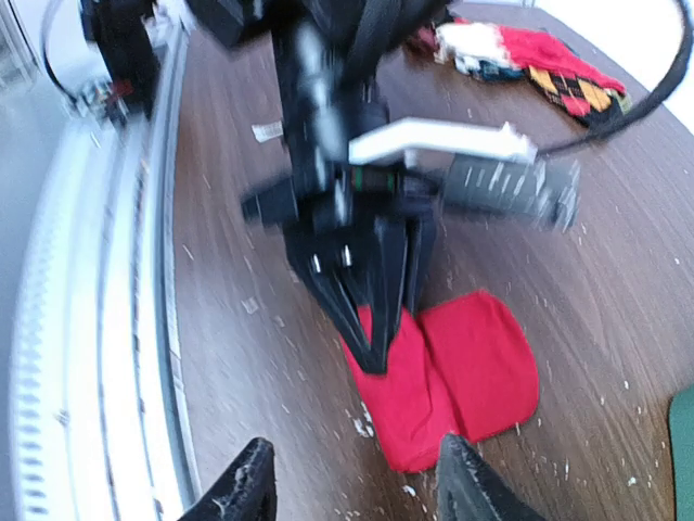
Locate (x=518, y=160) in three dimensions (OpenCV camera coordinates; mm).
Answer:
(59, -34, 118)

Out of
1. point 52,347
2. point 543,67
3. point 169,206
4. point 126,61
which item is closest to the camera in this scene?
point 52,347

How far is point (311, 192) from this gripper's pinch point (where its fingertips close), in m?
0.099

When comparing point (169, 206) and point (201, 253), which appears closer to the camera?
point (201, 253)

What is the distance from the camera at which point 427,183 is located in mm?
181

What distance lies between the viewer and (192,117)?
32.8 cm

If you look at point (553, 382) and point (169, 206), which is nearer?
point (553, 382)

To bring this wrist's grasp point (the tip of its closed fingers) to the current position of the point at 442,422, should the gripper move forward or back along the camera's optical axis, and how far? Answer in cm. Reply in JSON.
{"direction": "forward", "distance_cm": 6.0}

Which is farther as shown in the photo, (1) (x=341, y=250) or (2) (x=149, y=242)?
(2) (x=149, y=242)

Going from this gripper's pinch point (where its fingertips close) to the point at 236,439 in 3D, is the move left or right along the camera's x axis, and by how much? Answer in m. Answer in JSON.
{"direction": "left", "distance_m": 0.064}

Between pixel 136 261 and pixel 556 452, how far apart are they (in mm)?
305

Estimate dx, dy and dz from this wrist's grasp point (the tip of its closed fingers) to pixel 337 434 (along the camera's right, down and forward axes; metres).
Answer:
(-0.009, 0.040, 0.090)

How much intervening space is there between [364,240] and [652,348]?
23.5 cm

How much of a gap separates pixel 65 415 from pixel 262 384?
0.137m

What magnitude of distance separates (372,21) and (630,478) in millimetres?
294

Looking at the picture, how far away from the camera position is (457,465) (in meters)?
0.078

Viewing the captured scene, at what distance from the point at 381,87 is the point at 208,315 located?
28.2cm

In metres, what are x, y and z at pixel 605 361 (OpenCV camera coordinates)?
(0.172, 0.071, 0.203)

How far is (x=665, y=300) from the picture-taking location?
0.748 ft

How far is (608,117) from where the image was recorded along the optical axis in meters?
0.334

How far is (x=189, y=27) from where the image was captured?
0.468 metres

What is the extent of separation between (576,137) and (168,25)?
2.035ft

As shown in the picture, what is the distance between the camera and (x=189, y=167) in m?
0.288

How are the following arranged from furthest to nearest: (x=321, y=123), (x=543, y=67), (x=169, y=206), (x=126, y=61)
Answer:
(x=543, y=67)
(x=126, y=61)
(x=169, y=206)
(x=321, y=123)

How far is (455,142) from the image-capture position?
0.433 ft

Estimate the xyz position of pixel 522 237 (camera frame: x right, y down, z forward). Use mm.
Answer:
(128, -15, 257)

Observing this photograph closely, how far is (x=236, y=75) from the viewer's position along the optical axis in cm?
37.0
